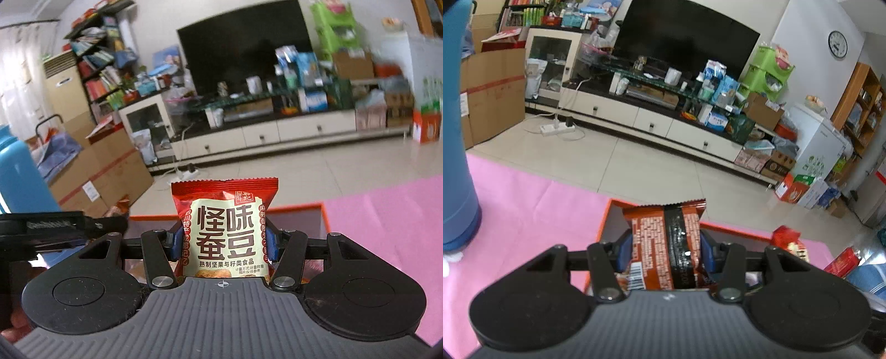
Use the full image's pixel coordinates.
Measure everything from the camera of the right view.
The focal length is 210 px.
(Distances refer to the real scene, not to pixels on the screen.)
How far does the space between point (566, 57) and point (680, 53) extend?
0.867 meters

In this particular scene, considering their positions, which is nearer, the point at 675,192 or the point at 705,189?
the point at 675,192

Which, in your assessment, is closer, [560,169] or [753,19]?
[560,169]

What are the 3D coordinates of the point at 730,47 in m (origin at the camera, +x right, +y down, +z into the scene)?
(0.460, -1.070, 1.306)

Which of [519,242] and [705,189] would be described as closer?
[519,242]

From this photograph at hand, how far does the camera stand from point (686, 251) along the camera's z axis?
12.6 cm

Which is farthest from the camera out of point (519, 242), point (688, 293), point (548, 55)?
point (548, 55)

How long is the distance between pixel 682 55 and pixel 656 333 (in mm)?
1682

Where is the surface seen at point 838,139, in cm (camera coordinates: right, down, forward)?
(158.1, -42.5, 144.6)

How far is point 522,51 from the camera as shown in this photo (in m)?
0.861

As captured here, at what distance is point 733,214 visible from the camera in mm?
1241

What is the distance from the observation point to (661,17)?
1.185m

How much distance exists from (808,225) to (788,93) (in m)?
1.365

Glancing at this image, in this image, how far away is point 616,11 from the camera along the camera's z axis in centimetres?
131.9

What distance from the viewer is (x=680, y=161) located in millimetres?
1493

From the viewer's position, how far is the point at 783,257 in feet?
0.281

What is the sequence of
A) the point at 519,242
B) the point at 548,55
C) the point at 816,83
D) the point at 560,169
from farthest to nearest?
the point at 816,83
the point at 548,55
the point at 560,169
the point at 519,242

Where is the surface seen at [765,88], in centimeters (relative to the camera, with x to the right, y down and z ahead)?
(82.7, -84.0, 152.9)

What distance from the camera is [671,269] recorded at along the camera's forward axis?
12.0cm

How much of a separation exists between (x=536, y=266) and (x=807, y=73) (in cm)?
252.0

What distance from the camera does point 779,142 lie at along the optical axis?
1502 mm

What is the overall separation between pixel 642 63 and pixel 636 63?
52mm

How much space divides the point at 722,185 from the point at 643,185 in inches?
24.35
